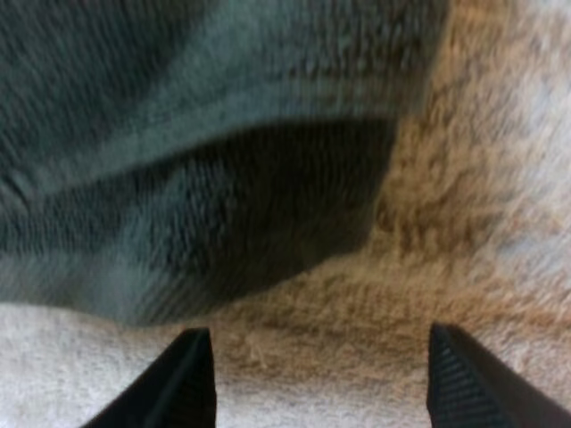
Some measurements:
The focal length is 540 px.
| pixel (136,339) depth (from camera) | 0.170 metres |
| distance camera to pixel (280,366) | 0.187 metres |
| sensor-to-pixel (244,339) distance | 0.184 metres |
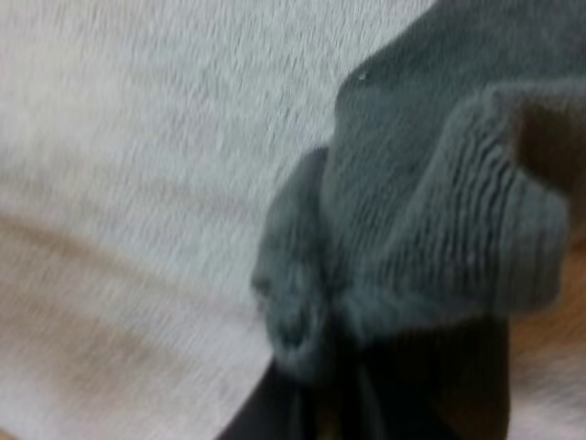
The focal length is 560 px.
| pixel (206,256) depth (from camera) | 0.347 metres |
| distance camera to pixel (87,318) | 0.382 metres |
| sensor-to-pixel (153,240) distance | 0.365 metres |
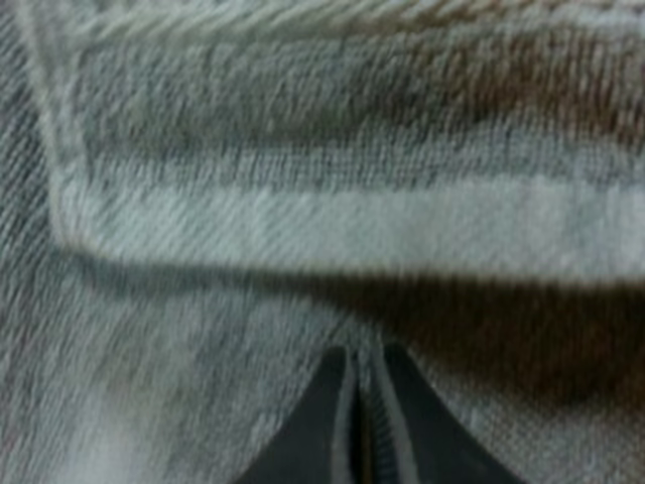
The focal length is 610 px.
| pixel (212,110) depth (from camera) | 0.151 metres |
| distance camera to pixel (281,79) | 0.148 metres |
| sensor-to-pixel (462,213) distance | 0.146 metres |
